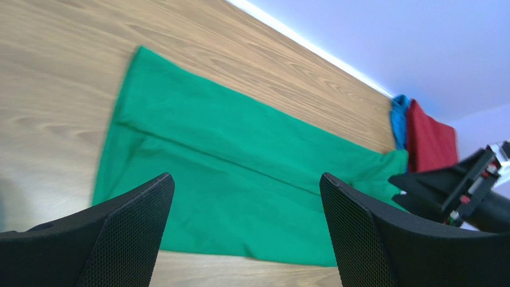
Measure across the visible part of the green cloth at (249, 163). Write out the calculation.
Actual span ≈ 24.3 cm
Opposite edges: (214, 254), (272, 108)
Apparent span = √((272 − 214)² + (254 − 108)²) = 157 px
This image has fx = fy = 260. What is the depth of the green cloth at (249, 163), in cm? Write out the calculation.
Depth = focal length × actual span / apparent span = 260 × 24.3 / 157 = 40.2 cm
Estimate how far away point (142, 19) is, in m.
0.361
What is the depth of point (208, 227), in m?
0.325
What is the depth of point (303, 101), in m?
0.498
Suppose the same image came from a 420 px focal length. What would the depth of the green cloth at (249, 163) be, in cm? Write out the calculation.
Depth = focal length × actual span / apparent span = 420 × 24.3 / 157 = 65.0 cm
